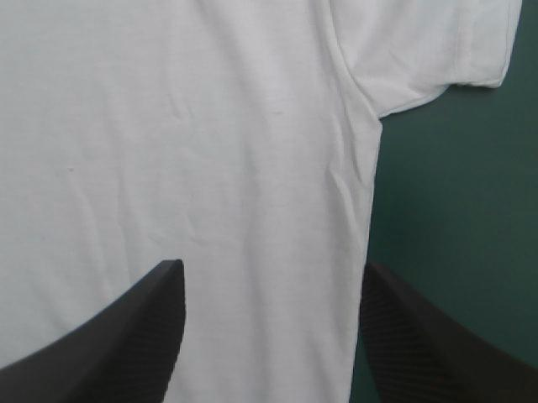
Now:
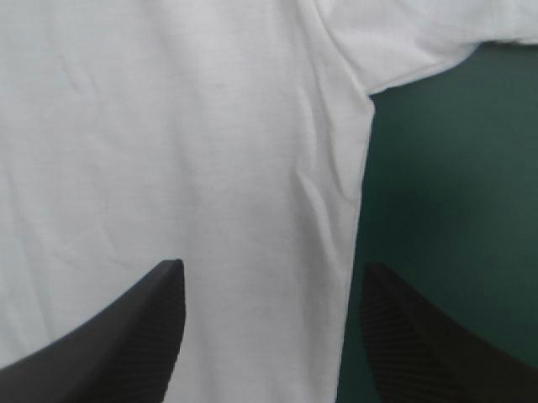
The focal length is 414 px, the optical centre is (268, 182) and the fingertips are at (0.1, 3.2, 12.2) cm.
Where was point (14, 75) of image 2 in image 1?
[132, 105]
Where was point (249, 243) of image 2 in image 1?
[295, 222]
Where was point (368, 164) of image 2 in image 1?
[378, 164]
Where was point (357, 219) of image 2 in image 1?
[371, 202]
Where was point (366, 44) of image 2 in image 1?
[377, 85]
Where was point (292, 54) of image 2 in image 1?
[328, 93]
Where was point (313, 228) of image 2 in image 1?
[341, 209]
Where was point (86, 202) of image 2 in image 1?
[176, 196]
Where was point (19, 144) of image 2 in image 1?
[131, 155]
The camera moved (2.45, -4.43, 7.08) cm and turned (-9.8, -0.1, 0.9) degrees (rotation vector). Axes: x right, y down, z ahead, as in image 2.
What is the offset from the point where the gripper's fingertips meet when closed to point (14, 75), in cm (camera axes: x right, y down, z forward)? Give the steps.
Same point in image 1: (132, 105)
Lens distortion: small
With the camera's turn undone = (132, 105) rotated by (9.8, 0.1, -0.9) degrees = (124, 31)
Parallax in x = 124 − 14 = 110 px
Pixels from centre = 124 − 268 = -144 px
Depth = (focal length × move right − pixels from centre × move ahead) ÷ parallax = (414 × 2.45 − (-144) × 7.08) ÷ 110 = (1014.3 − (-1019.52)) ÷ 110 = 2033.82 ÷ 110 = 18.5 cm
Right of the camera ≈ -11.2 cm
Down from the camera ≈ -4.7 cm
Offset = (right, down, depth) − fingertips = (-11.2, -4.7, 18.5) − (0.1, 3.2, 12.2) = (-11.3, -7.9, 6.3) cm
If I closed now, would that point be between the fingertips? no
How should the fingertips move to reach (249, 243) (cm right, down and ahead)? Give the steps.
Same point in image 1: (295, 222)
Lens distortion: small
With the camera's turn undone = (295, 222) rotated by (9.8, 0.1, -0.9) degrees = (296, 151)
Parallax in y = 151 − 243 = -92 px
Pixels from centre = 151 − 182 = -31 px
Depth = (focal length × move down − pixels from centre × move ahead) ÷ parallax = (414 × (-4.43) − (-31) × 7.08) ÷ (-92) = (-1834.02 − (-219.48)) ÷ (-92) = -1614.54 ÷ (-92) = 17.5 cm
Right of the camera = (x − centre x) × depth ÷ focal length = (249 − 268) × 17.5 ÷ 414 = -0.8 cm
Down from the camera = (y − centre y) × depth ÷ focal length = (243 − 182) × 17.5 ÷ 414 = 2.6 cm
Offset = (right, down, depth) − fingertips = (-0.8, 2.6, 17.5) − (0.1, 3.2, 12.2) = (-0.9, -0.6, 5.3) cm
If I closed now, would that point be between the fingertips? no
